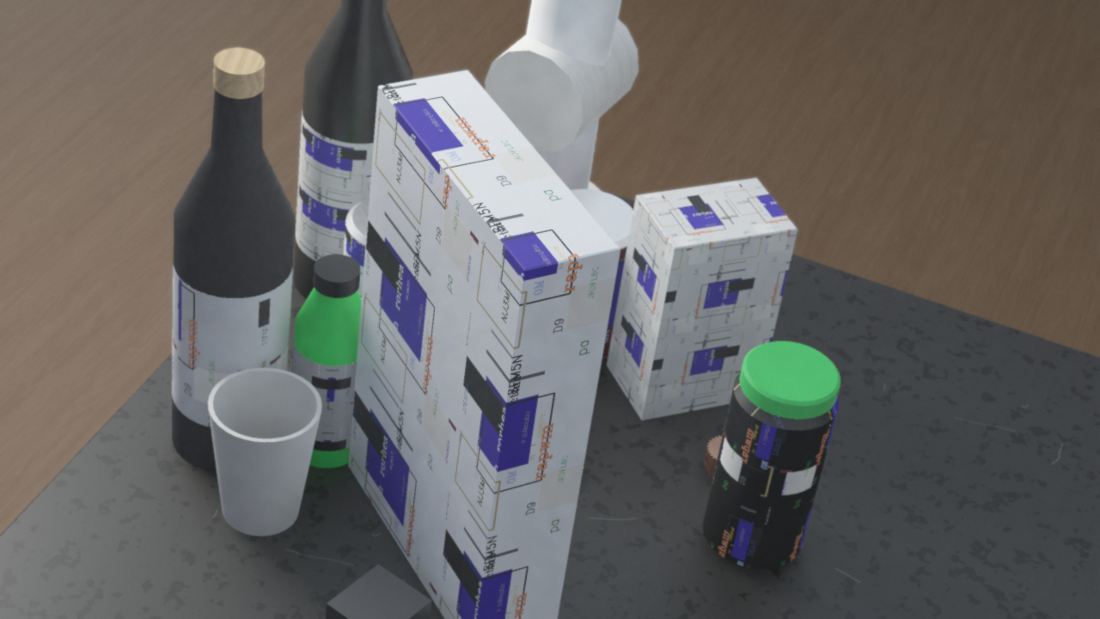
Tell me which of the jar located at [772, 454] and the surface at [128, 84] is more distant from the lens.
surface at [128, 84]
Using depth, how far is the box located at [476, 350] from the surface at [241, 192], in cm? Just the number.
20
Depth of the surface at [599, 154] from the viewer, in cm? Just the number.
291
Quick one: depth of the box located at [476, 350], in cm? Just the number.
120
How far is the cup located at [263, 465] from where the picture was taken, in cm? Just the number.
133
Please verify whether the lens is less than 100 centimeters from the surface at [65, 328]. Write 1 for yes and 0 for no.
0
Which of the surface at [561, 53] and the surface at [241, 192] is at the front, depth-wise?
surface at [241, 192]
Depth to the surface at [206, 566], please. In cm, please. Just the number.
135
